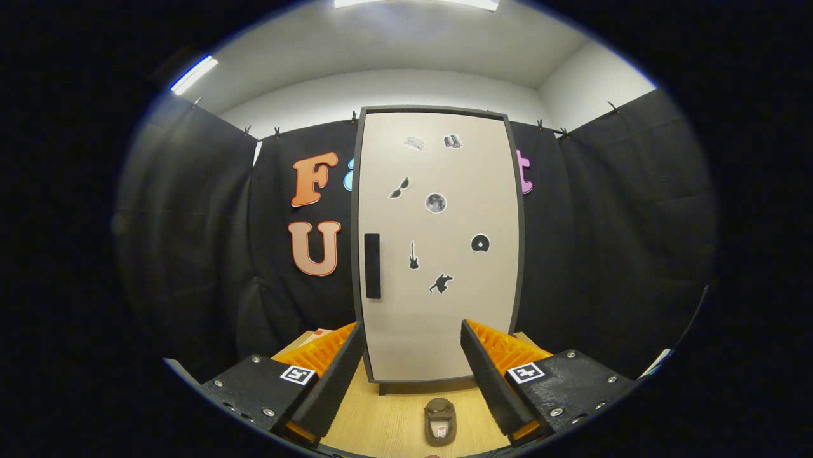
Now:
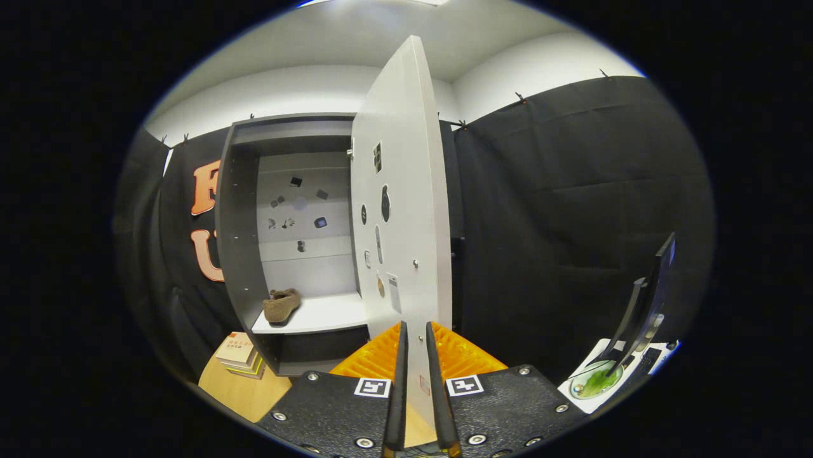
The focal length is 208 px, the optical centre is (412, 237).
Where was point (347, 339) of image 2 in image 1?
hidden
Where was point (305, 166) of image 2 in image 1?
hidden
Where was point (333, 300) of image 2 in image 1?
hidden
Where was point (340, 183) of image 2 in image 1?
hidden
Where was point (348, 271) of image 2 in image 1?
hidden
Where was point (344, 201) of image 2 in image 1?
hidden
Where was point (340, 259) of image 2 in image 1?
hidden
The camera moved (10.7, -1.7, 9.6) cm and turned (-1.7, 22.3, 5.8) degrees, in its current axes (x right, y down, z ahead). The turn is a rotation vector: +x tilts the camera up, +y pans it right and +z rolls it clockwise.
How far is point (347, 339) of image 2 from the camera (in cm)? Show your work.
Same point in image 1: hidden, so can't triangulate
Estimated depth ≈ 65.0 cm
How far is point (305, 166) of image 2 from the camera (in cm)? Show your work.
Same point in image 1: hidden, so can't triangulate
Estimated depth ≈ 67.7 cm
